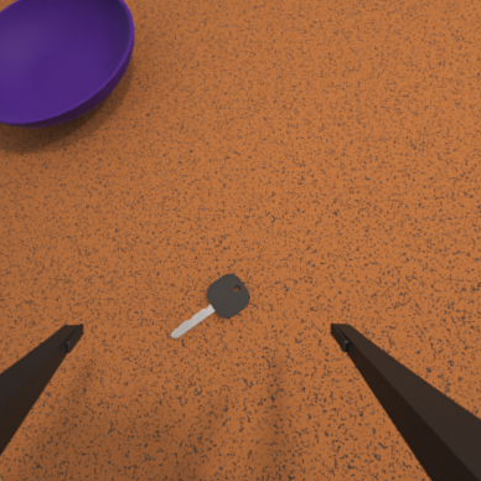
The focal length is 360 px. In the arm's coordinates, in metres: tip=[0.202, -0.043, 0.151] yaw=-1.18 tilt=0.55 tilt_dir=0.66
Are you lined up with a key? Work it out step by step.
Key: pixel (220, 303)
Spot straight below the gripper: (228, 339)
Offset right in the picture: about -0.004 m
Offset up in the picture: about 0.021 m
Picture right, in the arm's axes = (cos(yaw), sin(yaw)) = (cos(-1.18), sin(-1.18)) = (0.381, -0.925)
Picture up, in the arm's axes = (-sin(yaw), cos(yaw)) = (0.925, 0.381)
Move = offset right * picture right + offset up * picture up = -0.004 * (0.381, -0.925) + 0.021 * (0.925, 0.381) = (0.018, 0.012) m
Target = tip + move = (0.202, -0.043) + (0.018, 0.012) = (0.220, -0.031) m
Distance to move = sqrt(0.018^2 + 0.012^2) = 0.022 m
Lined up (within 0.02 m)? 0.022 >= 0.02, so no
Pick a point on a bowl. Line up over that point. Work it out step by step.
Bowl: pixel (48, 56)
Spot straight below the gripper: (228, 339)
Offset right in the picture: about -0.165 m
Offset up in the picture: about 0.256 m
Picture right, in the arm's axes = (cos(yaw), sin(yaw)) = (cos(-1.18), sin(-1.18)) = (0.381, -0.925)
Picture up, in the arm's axes = (-sin(yaw), cos(yaw)) = (0.925, 0.381)
Move = offset right * picture right + offset up * picture up = -0.165 * (0.381, -0.925) + 0.256 * (0.925, 0.381) = (0.174, 0.250) m
Target = tip + move = (0.202, -0.043) + (0.174, 0.250) = (0.376, 0.207) m
Distance to move = sqrt(0.174^2 + 0.250^2) = 0.305 m
Lined up already (within 0.02 m)? 0.305 >= 0.02, so no
